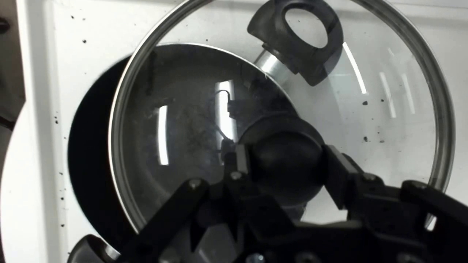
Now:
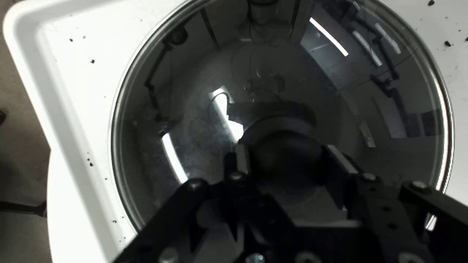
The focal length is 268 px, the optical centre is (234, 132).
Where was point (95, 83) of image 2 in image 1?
[81, 59]
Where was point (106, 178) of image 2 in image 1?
[65, 137]
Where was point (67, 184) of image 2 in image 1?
[30, 132]
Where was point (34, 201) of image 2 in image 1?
[11, 115]
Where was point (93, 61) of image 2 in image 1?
[85, 41]
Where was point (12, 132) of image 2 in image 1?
[11, 45]
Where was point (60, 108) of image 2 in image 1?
[45, 69]
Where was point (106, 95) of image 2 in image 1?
[87, 73]
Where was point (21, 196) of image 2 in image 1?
[0, 107]
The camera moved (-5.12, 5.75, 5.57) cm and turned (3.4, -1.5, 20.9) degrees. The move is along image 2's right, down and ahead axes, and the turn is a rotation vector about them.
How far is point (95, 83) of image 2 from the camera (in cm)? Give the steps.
Match in image 1: (81, 59)
Lens distortion: small
Without the rotation = (81, 59) rotated by (-3.4, 1.5, -20.9) degrees = (79, 133)
Shift in y = 133 - 83 = 50 px
Pixels from centre = 133 - 132 = 1 px
Depth = (focal length × move down - pixels from centre × move ahead) / shift = (268 × 5.75 - 1 × 5.57) / 50 = (1541 - 5.57) / 50 = 1535.43 / 50 = 30.7 cm
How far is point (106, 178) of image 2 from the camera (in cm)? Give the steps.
Match in image 1: (65, 137)
Lens distortion: small
Without the rotation = (65, 137) rotated by (-3.4, 1.5, -20.9) degrees = (89, 211)
Shift in y = 211 - 178 = 33 px
Pixels from centre = 211 - 132 = 79 px
Depth = (focal length × move down - pixels from centre × move ahead) / shift = (268 × 5.75 - 79 × 5.57) / 33 = (1541 - 440.03) / 33 = 1100.97 / 33 = 33.4 cm
